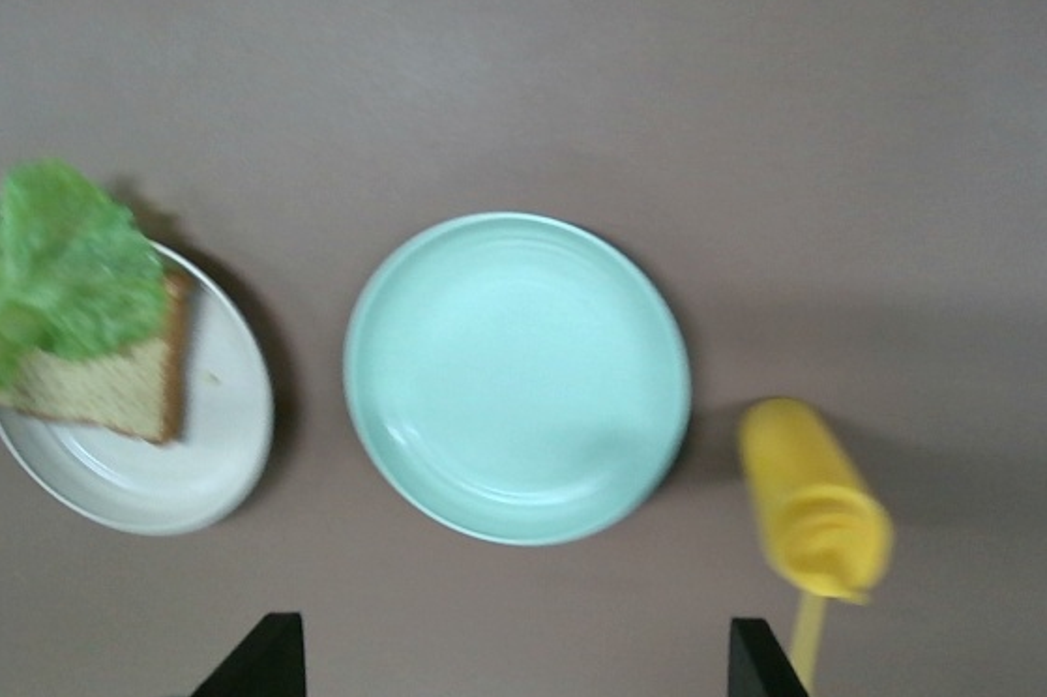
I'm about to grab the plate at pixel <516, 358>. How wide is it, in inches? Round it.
8 inches
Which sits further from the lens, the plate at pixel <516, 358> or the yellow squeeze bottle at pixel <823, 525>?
The plate
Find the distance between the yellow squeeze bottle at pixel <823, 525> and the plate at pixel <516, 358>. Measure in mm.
209 millimeters
